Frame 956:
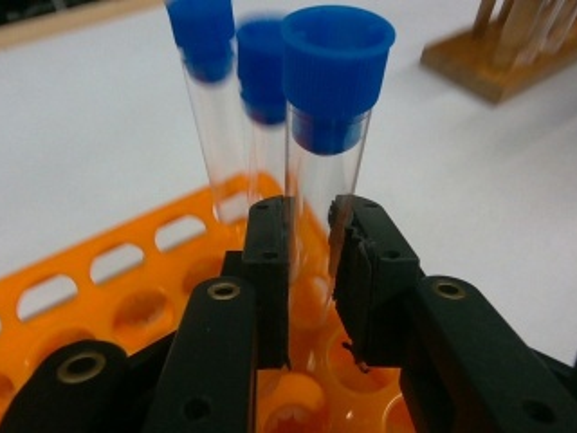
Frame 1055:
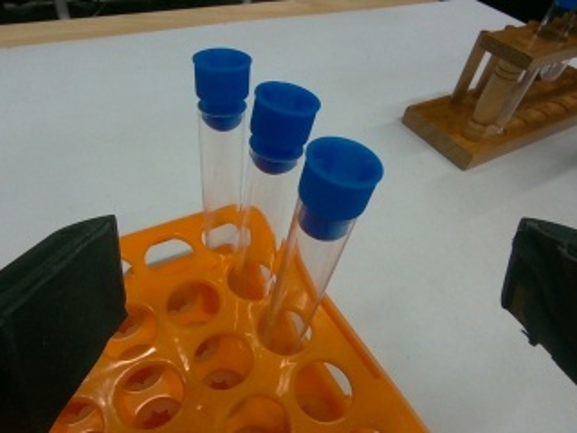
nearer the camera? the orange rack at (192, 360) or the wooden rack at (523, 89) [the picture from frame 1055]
orange rack
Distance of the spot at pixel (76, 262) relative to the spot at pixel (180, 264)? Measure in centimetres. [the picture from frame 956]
3.5
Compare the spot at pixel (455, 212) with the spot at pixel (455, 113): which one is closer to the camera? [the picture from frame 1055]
spot at pixel (455, 212)
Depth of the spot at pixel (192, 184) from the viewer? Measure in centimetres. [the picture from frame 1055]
24.0
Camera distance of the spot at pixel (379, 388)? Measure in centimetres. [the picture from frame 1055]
12.0
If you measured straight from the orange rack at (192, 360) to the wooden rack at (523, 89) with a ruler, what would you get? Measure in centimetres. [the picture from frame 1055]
28.5
